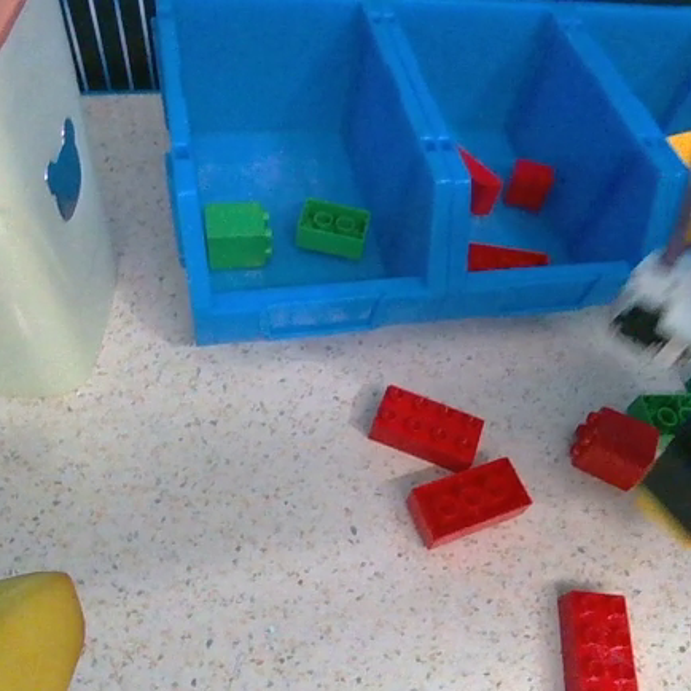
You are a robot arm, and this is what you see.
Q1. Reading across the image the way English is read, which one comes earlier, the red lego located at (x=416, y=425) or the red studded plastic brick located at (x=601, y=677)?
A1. The red lego

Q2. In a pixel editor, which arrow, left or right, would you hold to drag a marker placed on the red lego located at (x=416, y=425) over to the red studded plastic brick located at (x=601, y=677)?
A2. Right

